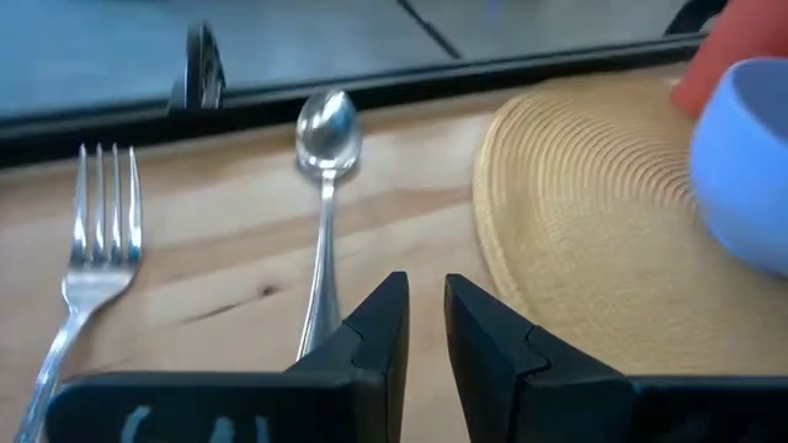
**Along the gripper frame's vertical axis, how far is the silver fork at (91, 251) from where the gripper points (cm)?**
2.1 down

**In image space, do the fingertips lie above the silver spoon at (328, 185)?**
no

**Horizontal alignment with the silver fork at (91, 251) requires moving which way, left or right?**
left

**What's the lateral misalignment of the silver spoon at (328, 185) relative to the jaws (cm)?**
5.3 left

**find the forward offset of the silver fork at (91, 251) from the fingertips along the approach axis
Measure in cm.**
7.5

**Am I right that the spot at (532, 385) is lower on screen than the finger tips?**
yes

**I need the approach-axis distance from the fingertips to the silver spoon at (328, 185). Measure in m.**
0.140

